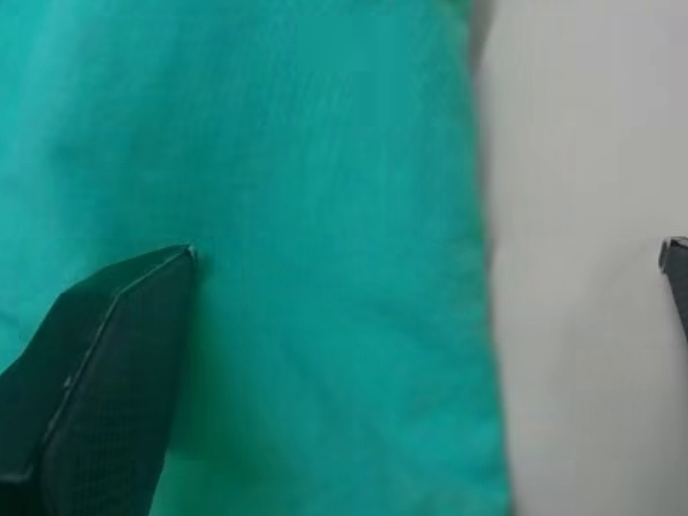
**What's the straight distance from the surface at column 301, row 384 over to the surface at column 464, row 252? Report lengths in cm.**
Roughly 3 centimeters.

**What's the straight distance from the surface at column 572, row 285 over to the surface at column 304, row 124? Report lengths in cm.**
Roughly 5 centimeters.

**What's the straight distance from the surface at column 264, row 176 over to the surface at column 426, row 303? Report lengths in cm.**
Roughly 3 centimeters.

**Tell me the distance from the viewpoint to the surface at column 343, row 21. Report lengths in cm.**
Estimated at 10 centimeters.

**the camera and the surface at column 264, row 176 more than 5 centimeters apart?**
Yes

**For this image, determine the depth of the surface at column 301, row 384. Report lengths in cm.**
Roughly 10 centimeters from the viewpoint.

